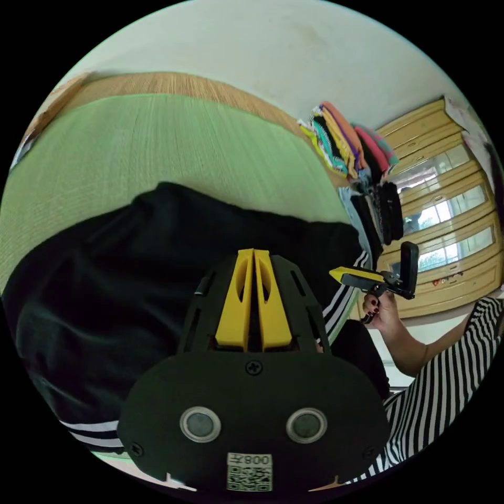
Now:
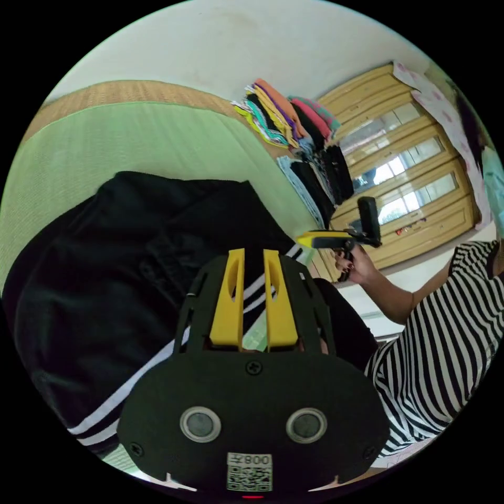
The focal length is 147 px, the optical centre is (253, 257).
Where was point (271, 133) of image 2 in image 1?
[334, 160]
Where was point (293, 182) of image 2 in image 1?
[351, 216]
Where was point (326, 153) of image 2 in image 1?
[382, 188]
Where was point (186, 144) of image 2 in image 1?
[260, 158]
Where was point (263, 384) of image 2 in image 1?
on the gripper
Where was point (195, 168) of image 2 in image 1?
[268, 187]
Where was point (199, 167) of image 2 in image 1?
[272, 186]
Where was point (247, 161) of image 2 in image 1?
[314, 188]
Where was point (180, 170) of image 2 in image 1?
[255, 187]
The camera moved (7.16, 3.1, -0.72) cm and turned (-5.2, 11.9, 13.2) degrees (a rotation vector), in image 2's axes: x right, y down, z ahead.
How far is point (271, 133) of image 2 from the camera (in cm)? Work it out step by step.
Same point in image 1: (334, 160)
Lens distortion: too large to triangulate
Estimated depth ≈ 60.8 cm
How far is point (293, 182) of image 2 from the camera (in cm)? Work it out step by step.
Same point in image 1: (351, 216)
Lens distortion: too large to triangulate
Estimated depth ≈ 63.6 cm
